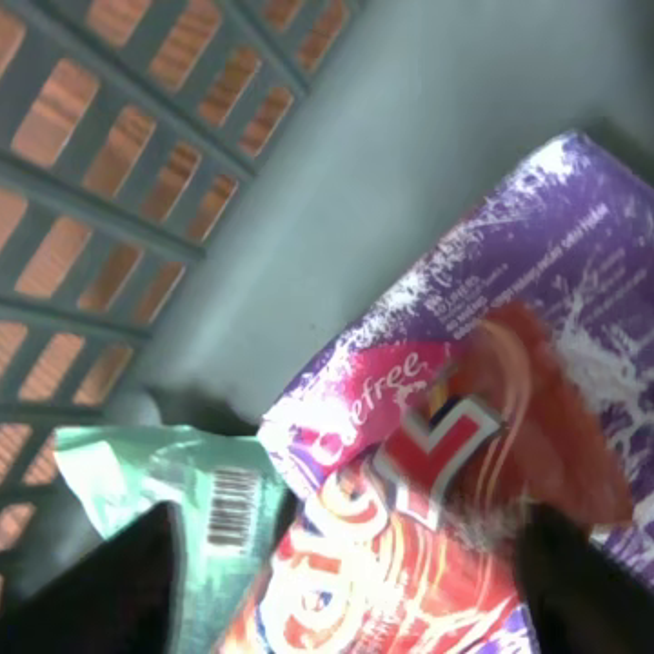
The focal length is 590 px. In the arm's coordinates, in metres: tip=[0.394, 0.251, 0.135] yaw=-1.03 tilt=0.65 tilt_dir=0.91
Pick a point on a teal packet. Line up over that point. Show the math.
Teal packet: pixel (133, 469)
Where the gripper would land: (388, 502)
Error right in the image ≈ -0.089 m
Error up in the image ≈ 0.002 m
Image right, in the arm's axes = (cos(yaw), sin(yaw)) = (cos(-1.03), sin(-1.03)) = (0.515, -0.857)
Image up, in the arm's axes = (-sin(yaw), cos(yaw)) = (0.857, 0.515)
Move = error right * image right + error up * image up = -0.089 * (0.515, -0.857) + 0.002 * (0.857, 0.515) = (-0.044, 0.077) m
Goal = tip + move = (0.394, 0.251) + (-0.044, 0.077) = (0.350, 0.328) m
Length of the move = sqrt((-0.044)^2 + 0.077^2) = 0.089 m
Lined up before moving (within 0.02 m)? 0.089 >= 0.02, so no
